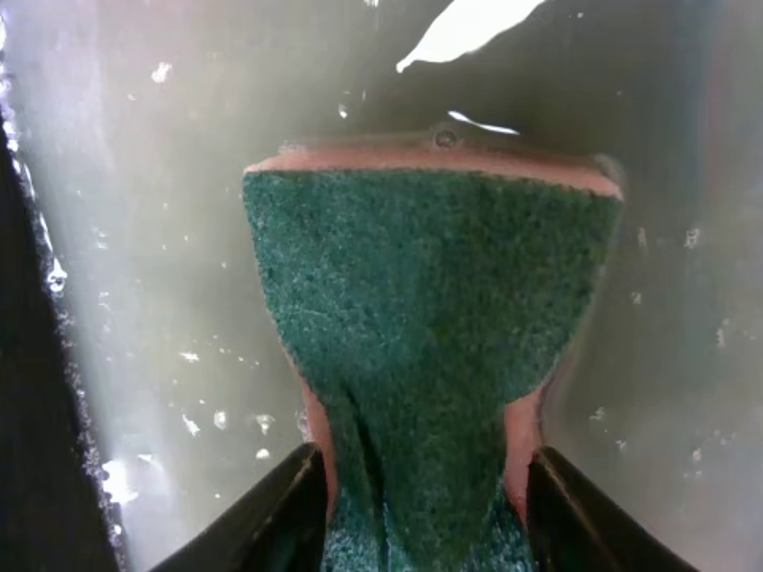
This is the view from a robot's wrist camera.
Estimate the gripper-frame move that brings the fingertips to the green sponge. right: 0.001 m, up: 0.042 m, back: 0.001 m
